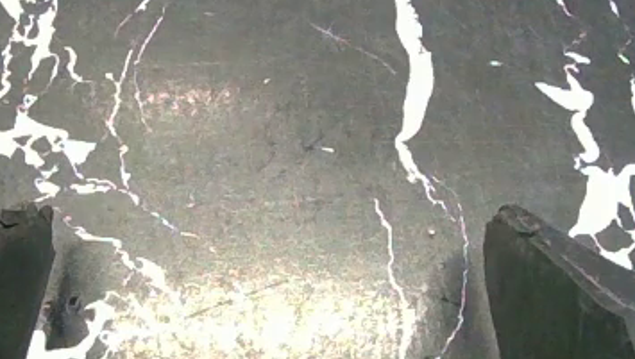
Prompt: Need depth of the surface at 446,277 from the camera.
Response: approximately 171 mm

Prompt: what depth is the surface at 406,131 at
Response: approximately 181 mm

Prompt: Depth comparison between the surface at 49,143 and the surface at 34,218: which is farther?
Response: the surface at 49,143

Prompt: which of the surface at 369,204 and the surface at 546,243 does the camera see from farther away
Response: the surface at 369,204

Prompt: How far into the scene is the surface at 598,300, counting from the camera?
Response: approximately 96 mm

Prompt: I want to know how far the surface at 34,218 is from the surface at 49,143.
Response: approximately 38 mm

